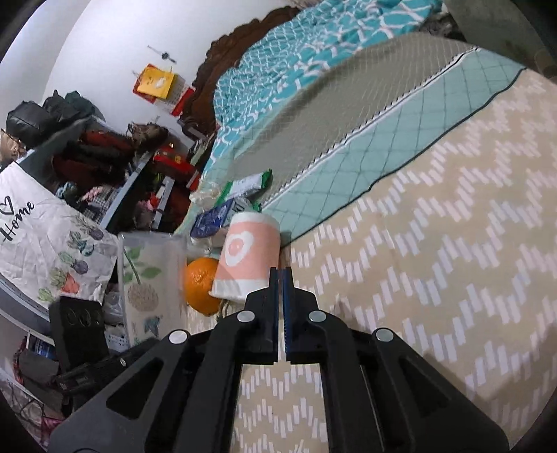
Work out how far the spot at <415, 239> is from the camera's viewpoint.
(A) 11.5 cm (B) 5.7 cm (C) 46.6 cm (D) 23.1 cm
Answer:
A
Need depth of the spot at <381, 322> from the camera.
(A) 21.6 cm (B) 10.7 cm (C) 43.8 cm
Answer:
B
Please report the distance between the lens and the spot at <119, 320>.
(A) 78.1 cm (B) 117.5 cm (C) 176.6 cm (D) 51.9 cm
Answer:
A
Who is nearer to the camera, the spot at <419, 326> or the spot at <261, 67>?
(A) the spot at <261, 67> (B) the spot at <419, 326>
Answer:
B
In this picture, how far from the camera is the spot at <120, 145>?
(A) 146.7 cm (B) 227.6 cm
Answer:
A
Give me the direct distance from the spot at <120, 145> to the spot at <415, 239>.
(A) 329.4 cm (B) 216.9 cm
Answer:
B
